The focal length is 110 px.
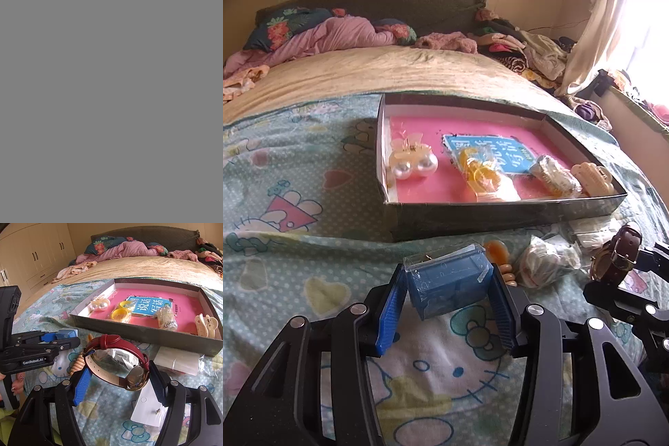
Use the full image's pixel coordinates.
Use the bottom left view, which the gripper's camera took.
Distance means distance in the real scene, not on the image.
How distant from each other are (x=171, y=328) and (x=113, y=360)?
4.05 inches

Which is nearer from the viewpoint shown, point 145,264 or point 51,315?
point 51,315

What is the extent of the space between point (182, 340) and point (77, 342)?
0.542 feet

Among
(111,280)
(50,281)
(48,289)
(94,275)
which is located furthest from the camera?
(50,281)

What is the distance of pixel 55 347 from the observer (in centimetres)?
12.9

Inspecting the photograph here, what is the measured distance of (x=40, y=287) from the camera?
1.703 meters

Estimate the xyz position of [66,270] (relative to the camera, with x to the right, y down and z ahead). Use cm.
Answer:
(-51.2, -71.3, 94.0)

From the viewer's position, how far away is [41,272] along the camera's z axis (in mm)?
1581

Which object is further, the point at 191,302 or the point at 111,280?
the point at 111,280

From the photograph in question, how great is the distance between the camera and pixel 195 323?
0.542ft

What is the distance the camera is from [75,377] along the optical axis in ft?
0.273

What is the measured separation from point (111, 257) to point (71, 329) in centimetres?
147.1

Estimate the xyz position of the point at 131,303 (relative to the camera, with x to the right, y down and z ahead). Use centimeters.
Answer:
(4.6, -7.0, 23.1)

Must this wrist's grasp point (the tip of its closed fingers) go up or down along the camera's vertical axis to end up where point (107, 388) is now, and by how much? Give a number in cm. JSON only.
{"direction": "down", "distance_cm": 3.9}

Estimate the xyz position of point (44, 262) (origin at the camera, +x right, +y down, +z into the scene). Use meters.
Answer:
(-1.498, -1.547, 1.531)

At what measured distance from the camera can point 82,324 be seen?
0.210m

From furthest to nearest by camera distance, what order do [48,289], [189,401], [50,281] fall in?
[50,281], [48,289], [189,401]

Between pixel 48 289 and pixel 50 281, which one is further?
pixel 50 281

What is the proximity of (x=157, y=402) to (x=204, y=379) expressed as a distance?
0.275ft

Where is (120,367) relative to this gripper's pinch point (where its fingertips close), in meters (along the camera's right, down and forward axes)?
(0.001, 0.010, 0.020)

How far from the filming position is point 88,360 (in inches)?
4.03

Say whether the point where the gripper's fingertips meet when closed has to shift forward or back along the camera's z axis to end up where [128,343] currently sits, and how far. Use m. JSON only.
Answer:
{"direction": "back", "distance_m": 0.031}

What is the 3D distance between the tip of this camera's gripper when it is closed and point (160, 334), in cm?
6.9

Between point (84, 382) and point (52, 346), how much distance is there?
0.072 metres

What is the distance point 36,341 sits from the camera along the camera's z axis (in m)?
0.164

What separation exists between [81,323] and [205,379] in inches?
9.58

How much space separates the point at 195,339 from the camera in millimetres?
111
